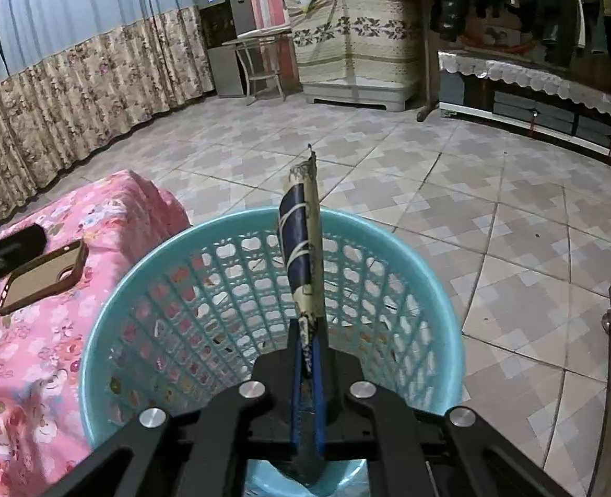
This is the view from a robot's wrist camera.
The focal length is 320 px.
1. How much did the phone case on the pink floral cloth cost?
The photo doesn't show a price, so I can't tell what it cost.
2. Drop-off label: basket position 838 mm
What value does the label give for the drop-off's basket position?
The label gives the basket position as 838 mm.
3. Need depth of the point at 304,255 from the camera. Give it in cm.
12.0 centimeters
4. The surface at 410,130 to the point at 304,255, how far, in cm?
165.1 centimeters
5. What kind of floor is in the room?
A patterned tile floor.
6. what is distance of the surface at 118,409 to the camera
Give it in cm.
17.3 centimeters
7. Say the depth of the surface at 387,155. Give it in cm.
136.0 centimeters
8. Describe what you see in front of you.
My gripper is holding a thin, crumpled wrapper-like item with dark blue and pale markings over a light blue plastic basket with holes in its sides. To the left, a phone case lies on a pink floral cloth. Behind them are a tiled floor, floral curtains and some covered furniture.
